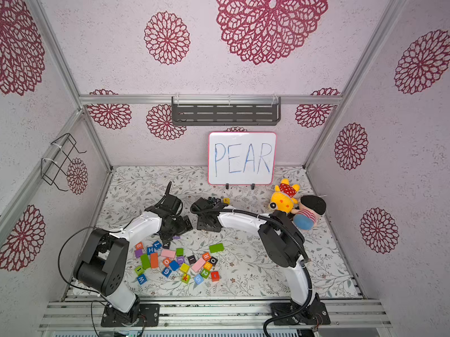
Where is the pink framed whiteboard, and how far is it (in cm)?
(235, 158), 108.6 cm
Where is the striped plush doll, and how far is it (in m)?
(311, 207), 0.953 m
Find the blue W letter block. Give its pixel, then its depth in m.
(141, 279), 0.823 m
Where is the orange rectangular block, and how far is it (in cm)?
(154, 256), 89.3 cm
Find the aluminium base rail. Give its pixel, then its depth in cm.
(56, 314), 76.6 cm
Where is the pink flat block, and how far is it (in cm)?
(170, 253), 91.1 cm
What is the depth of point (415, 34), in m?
0.655
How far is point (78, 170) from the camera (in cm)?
98.6
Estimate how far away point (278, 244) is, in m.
0.534
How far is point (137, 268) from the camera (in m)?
0.852
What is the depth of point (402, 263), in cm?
70.2
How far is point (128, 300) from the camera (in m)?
0.621
